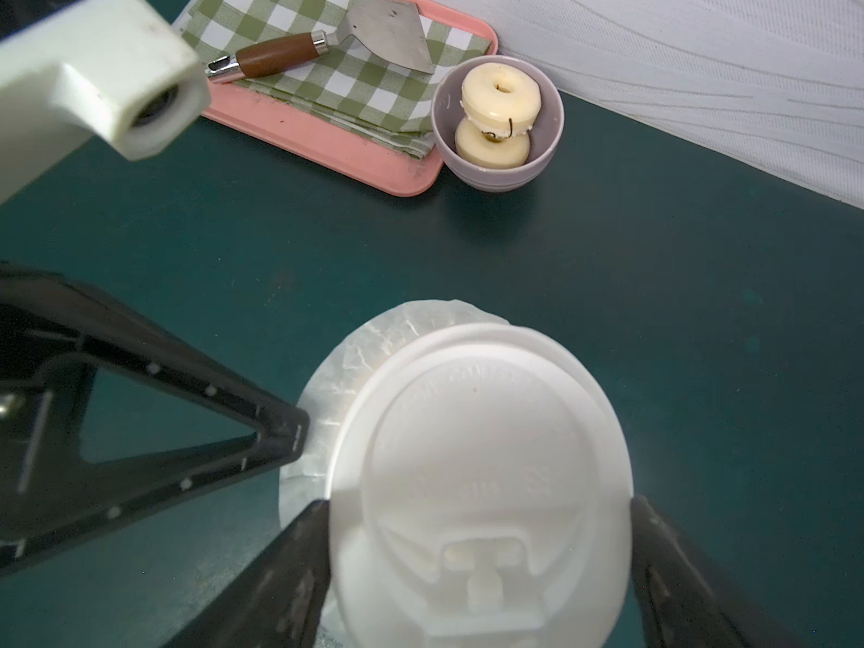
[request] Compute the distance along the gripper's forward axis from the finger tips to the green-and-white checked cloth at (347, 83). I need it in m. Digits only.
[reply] 0.403
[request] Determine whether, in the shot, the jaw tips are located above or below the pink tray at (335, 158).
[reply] below
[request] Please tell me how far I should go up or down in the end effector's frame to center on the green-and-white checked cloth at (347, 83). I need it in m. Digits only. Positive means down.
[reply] -0.121
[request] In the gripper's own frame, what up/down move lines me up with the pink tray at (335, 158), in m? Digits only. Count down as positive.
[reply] -0.055
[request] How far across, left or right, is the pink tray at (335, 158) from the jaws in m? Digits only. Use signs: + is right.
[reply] -0.138
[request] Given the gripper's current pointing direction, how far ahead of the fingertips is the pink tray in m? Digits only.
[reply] 0.344
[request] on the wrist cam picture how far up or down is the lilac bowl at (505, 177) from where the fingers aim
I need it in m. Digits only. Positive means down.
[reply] -0.045
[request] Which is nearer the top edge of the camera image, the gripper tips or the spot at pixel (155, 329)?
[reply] the spot at pixel (155, 329)
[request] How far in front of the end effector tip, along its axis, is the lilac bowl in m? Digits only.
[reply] 0.277
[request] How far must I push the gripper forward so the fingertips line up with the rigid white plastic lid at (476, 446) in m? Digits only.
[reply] 0.014
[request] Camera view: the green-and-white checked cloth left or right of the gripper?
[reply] left
